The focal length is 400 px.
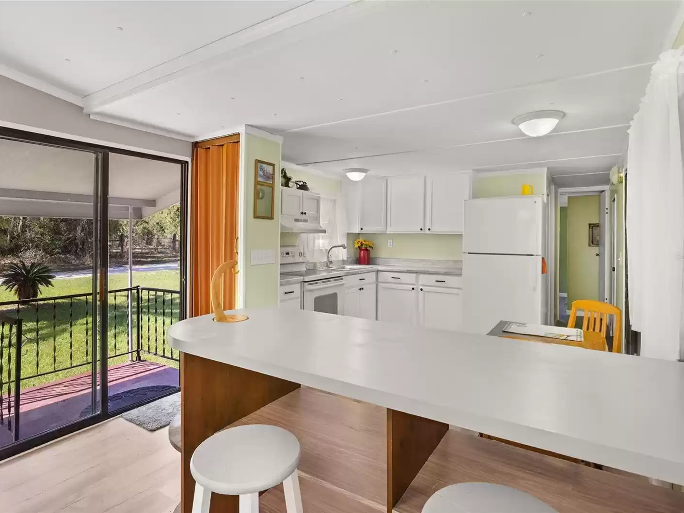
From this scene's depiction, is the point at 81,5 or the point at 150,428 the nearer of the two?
the point at 81,5

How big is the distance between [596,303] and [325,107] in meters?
2.38

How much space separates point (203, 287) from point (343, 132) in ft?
5.91

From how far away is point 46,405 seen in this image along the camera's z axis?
2889mm

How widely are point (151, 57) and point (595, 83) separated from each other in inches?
96.0

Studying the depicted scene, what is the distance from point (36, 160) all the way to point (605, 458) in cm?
332

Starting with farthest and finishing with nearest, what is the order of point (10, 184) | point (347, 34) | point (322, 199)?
1. point (322, 199)
2. point (10, 184)
3. point (347, 34)

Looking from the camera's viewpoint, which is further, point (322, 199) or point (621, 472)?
point (322, 199)

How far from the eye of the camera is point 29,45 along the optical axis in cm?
200

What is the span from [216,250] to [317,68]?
1887mm

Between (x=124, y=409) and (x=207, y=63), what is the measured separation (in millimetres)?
2609

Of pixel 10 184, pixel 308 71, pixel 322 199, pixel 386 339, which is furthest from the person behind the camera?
pixel 322 199

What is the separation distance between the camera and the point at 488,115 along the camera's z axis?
2851 mm

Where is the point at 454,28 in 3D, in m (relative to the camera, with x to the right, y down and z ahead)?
(0.46, -0.95, 1.66)

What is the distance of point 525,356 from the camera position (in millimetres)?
1201

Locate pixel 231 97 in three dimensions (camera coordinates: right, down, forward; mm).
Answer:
(-700, -1005, 2515)

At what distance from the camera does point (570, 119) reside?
2.96 m

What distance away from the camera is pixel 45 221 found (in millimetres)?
2645

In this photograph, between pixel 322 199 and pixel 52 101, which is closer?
pixel 52 101

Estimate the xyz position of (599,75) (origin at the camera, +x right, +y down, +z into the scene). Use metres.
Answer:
(1.37, -0.96, 2.15)

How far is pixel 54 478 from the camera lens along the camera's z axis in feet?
7.21

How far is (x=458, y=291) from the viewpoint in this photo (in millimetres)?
5080

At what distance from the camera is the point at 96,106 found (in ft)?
8.61
